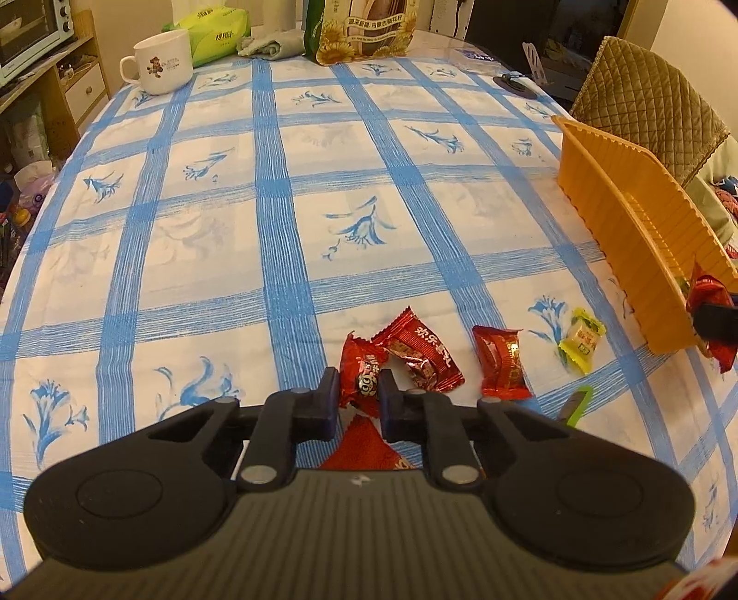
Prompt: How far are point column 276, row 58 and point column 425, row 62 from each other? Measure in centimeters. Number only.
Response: 25.6

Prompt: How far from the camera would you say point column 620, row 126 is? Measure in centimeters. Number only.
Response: 64.9

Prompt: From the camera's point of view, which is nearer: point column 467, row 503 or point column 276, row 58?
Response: point column 467, row 503

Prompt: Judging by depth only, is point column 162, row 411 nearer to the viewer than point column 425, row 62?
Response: yes

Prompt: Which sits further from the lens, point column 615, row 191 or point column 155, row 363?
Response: point column 615, row 191

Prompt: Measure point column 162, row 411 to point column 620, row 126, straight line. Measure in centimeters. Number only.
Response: 108.0

